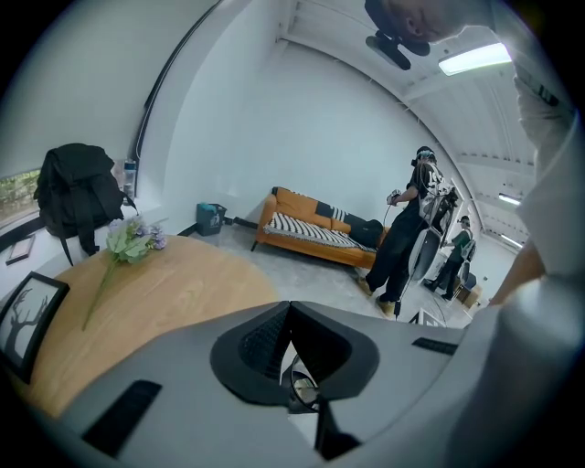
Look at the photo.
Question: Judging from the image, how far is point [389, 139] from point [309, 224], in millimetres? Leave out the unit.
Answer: 1786

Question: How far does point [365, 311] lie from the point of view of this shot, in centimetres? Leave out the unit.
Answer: 104.8

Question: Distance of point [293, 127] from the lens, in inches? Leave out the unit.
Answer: 55.3

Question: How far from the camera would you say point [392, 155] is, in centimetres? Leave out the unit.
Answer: 158.6

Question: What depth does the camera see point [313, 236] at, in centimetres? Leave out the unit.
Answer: 125.3

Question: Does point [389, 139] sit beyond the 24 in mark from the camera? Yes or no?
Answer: Yes.

